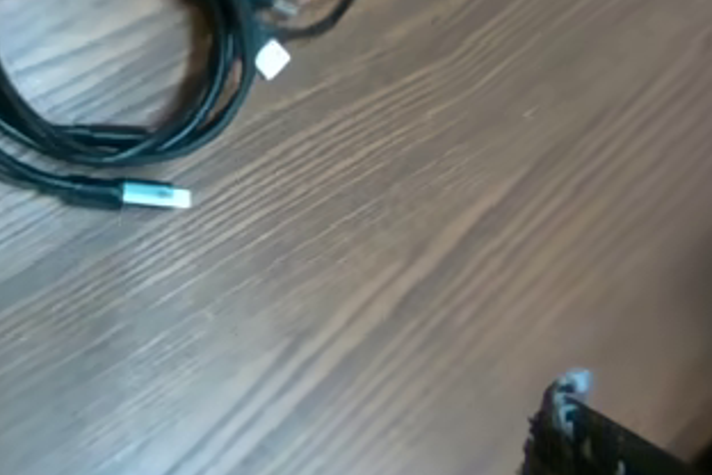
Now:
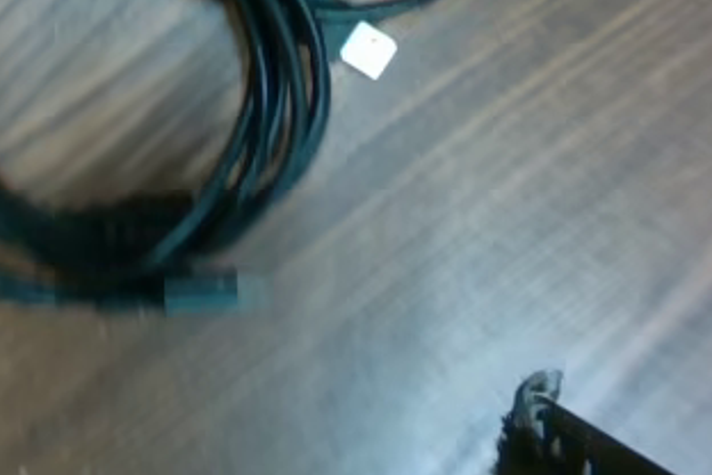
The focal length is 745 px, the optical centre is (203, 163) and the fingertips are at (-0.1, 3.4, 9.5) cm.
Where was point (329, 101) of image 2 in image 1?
[247, 83]
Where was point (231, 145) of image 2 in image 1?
[184, 96]
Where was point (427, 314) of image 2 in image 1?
[278, 245]
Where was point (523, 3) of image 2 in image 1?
[359, 55]
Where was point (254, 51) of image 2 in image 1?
[211, 37]
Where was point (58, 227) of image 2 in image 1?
[53, 130]
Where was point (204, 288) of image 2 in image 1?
[154, 191]
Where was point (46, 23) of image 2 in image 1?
out of view
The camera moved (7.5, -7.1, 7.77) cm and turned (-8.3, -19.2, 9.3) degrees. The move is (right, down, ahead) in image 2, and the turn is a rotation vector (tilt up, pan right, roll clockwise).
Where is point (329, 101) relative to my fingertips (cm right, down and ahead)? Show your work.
Same point in image 1: (247, 83)
Lens distortion: small
With the camera's turn undone = (247, 83) rotated by (8.3, 19.2, -9.3) degrees = (492, -69)
Parallax in y = -69 - 101 = -170 px
Pixels from centre = -69 - 163 = -232 px
Depth = (focal length * move down - pixels from centre * move ahead) / parallax = (745 * (-7.1) - (-232) * 7.77) / (-170) = (-5289.5 - (-1802.64)) / (-170) = -3486.86 / (-170) = 20.5 cm
Right of the camera = (x - centre x) * depth / focal length = (329 - 203) * 20.5 / 745 = 3.5 cm
Down from the camera = (y - centre y) * depth / focal length = (101 - 163) * 20.5 / 745 = -1.7 cm
From the fingertips = (right, down, depth) - fingertips = (3.5, -1.7, 20.5) - (-0.1, 3.4, 9.5) = (3.6, -5.1, 11.0) cm
Is that point where the fingertips would close? no
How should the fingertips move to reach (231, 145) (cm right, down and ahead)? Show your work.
Same point in image 1: (184, 96)
Lens distortion: small
With the camera's turn undone = (184, 96) rotated by (8.3, 19.2, -9.3) degrees = (422, -39)
Parallax in x = 422 - 231 = 191 px
Pixels from centre = 422 - 203 = 219 px
Depth = (focal length * move right - pixels from centre * move ahead) / parallax = (745 * 7.5 - 219 * 7.77) / 191 = (5587.5 - 1701.63) / 191 = 3885.87 / 191 = 20.3 cm
Right of the camera = (x - centre x) * depth / focal length = (231 - 203) * 20.3 / 745 = 0.8 cm
Down from the camera = (y - centre y) * depth / focal length = (145 - 163) * 20.3 / 745 = -0.5 cm
From the fingertips = (right, down, depth) - fingertips = (0.8, -0.5, 20.3) - (-0.1, 3.4, 9.5) = (0.9, -3.9, 10.8) cm
Is that point where the fingertips would close? no
